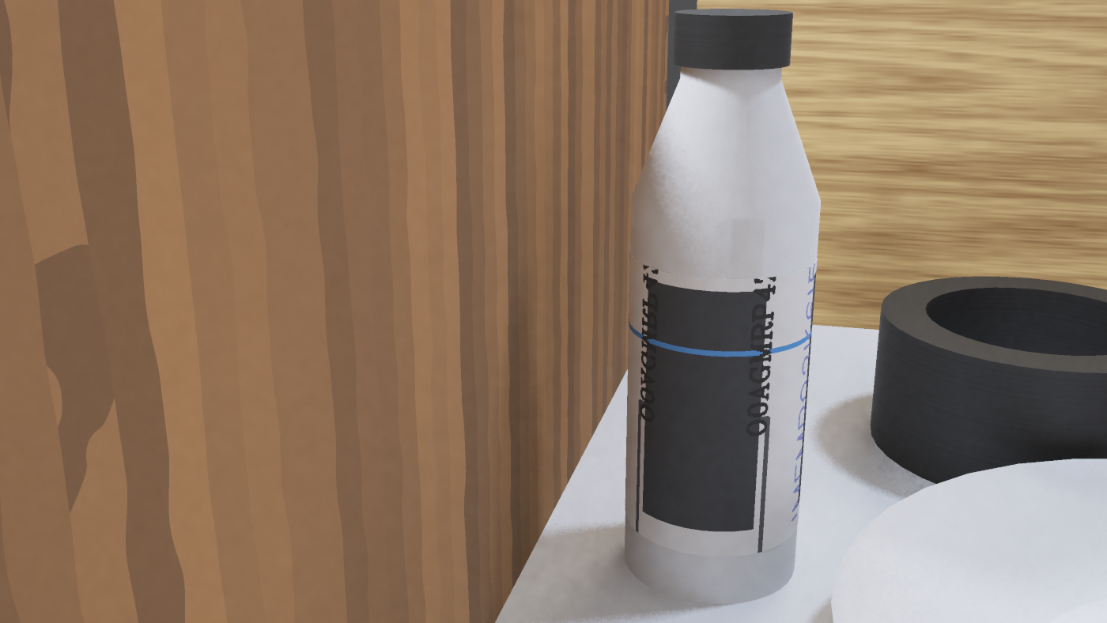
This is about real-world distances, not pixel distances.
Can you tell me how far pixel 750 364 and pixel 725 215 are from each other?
0.04m

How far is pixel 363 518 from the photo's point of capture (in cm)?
21.1

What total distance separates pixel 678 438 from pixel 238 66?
7.09 inches

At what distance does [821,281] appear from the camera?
0.82m

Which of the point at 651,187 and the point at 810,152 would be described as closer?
the point at 651,187

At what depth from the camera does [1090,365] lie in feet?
1.17

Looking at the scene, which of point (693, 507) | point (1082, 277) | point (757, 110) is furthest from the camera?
point (1082, 277)

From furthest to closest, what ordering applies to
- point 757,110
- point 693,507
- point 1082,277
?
point 1082,277 → point 693,507 → point 757,110

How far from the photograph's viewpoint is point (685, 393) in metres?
0.30

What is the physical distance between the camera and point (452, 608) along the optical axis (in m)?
0.27

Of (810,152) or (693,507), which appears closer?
(693,507)

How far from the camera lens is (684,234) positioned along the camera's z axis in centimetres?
28.7

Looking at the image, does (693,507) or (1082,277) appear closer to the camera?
(693,507)

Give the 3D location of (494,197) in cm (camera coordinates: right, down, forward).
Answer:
(-1.4, -2.8, 27.8)

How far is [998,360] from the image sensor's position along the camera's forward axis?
0.36 m

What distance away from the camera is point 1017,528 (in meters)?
0.33

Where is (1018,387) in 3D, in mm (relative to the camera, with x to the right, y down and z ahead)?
(147, 24, 359)

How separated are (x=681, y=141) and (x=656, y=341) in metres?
0.05

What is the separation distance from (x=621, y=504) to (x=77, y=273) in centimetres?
26.6

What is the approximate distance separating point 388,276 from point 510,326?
0.292 feet

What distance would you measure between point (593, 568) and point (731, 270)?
104 mm

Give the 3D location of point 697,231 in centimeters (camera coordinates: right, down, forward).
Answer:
(3.6, -2.0, 28.5)

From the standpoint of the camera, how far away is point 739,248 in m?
0.28
